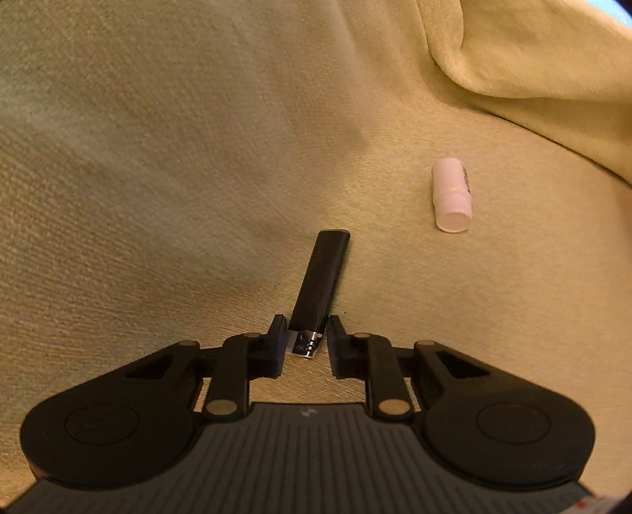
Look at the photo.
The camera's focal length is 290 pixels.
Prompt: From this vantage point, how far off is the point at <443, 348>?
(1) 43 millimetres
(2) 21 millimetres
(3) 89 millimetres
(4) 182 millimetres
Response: 3

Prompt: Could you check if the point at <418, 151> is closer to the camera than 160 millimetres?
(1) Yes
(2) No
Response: 2

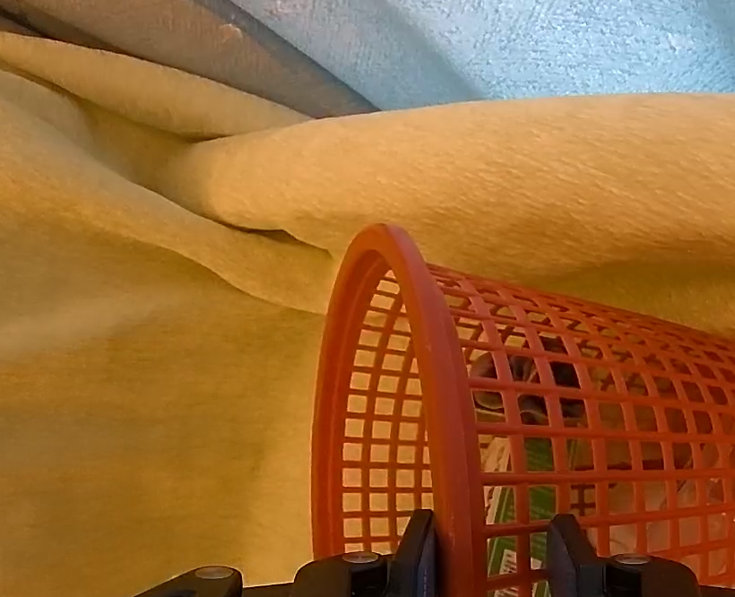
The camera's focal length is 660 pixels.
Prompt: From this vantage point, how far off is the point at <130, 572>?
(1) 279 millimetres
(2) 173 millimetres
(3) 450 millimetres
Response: 3

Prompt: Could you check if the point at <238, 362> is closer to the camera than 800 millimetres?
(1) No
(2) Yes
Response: 2

